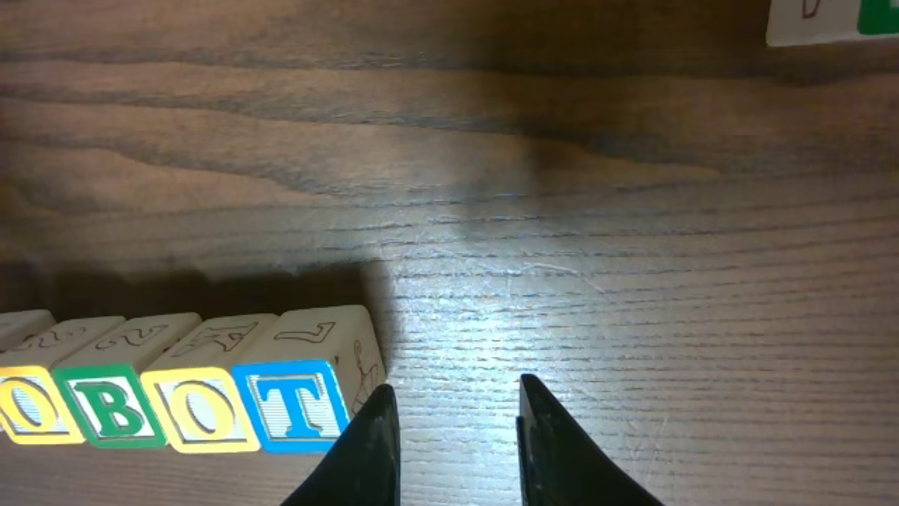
How far in front of the tool tip does the cube at 186,380 sit along the approach axis, ignoring sideways offset? Use a full sentence.
The forward distance from the fingertips along the gripper's pointing direction to the cube at 186,380 is 0.027m.

I need the approach-axis distance from the fingertips to the pale block at 23,323. Use a full sentence.
Along where the gripper points, the separation between its tips and the pale block at 23,323 is 0.058m.

Need to know: does aligning with the cube at 186,380 require a leftward move of the jaws? Return a boolean.
True

Please report the left/right offset of the pale block at 23,323 from the gripper. Use a full sentence.
The side-to-side move that centers the gripper on the pale block at 23,323 is 0.145m left.

